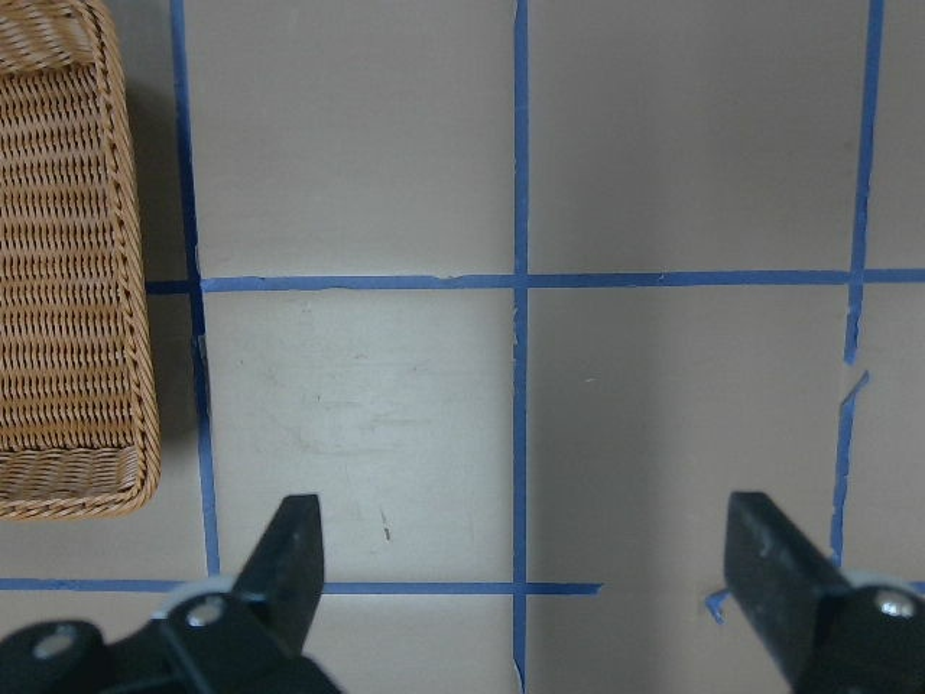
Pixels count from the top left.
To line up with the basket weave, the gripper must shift left.
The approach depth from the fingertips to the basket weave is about 31.2 cm.
